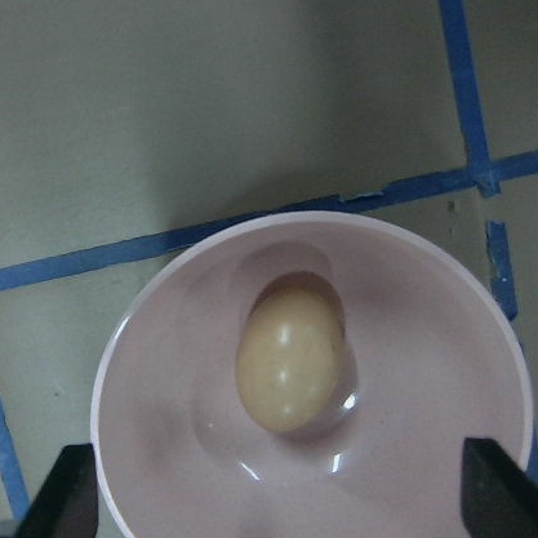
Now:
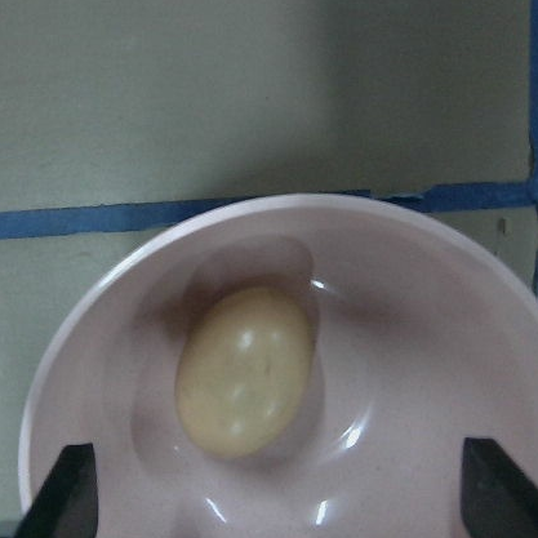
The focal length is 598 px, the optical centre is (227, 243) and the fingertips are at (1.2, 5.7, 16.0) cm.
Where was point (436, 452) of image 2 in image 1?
[425, 404]
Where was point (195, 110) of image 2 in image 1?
[186, 153]
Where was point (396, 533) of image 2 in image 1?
[401, 471]
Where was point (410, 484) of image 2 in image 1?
[408, 431]
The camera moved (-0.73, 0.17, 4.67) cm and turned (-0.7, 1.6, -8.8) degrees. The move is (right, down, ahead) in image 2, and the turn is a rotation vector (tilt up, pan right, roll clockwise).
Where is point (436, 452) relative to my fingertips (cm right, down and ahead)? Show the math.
In image 1: (425, 404)
Lens distortion: small
Corrected for the turn = (425, 404) rotated by (0.7, -1.6, 8.8) degrees = (380, 422)
Parallax in x = 380 − 436 = -56 px
Pixels from centre = 380 − 227 = 153 px
Depth = (focal length × move right − pixels from centre × move ahead) / parallax = (598 × (-0.73) − 153 × 4.67) / (-56) = (-436.54 − 714.51) / (-56) = -1151.05 / (-56) = 20.6 cm
Right of the camera = (x − centre x) × depth / focal length = (436 − 227) × 20.6 / 598 = 7.2 cm
Down from the camera = (y − centre y) × depth / focal length = (452 − 243) × 20.6 / 598 = 7.2 cm
Offset = (right, down, depth) − fingertips = (7.2, 7.2, 20.6) − (1.2, 5.7, 16.0) = (6.0, 1.5, 4.6) cm
Between the fingers? no
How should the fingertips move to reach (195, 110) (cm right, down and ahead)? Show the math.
In image 1: (186, 153)
Lens distortion: small
Corrected for the turn = (186, 153) rotated by (0.7, -1.6, 8.8) degrees = (184, 139)
Parallax in y = 139 − 110 = 29 px
Pixels from centre = 139 − 243 = -104 px
Depth = (focal length × move down − pixels from centre × move ahead) / parallax = (598 × 0.17 − (-104) × 4.67) / 29 = (101.66 − (-485.68)) / 29 = 587.34 / 29 = 20.3 cm
Right of the camera = (x − centre x) × depth / focal length = (195 − 227) × 20.3 / 598 = -1.1 cm
Down from the camera = (y − centre y) × depth / focal length = (110 − 243) × 20.3 / 598 = -4.5 cm
Offset = (right, down, depth) − fingertips = (-1.1, -4.5, 20.3) − (1.2, 5.7, 16.0) = (-2.3, -10.2, 4.3) cm
Between the fingers? no
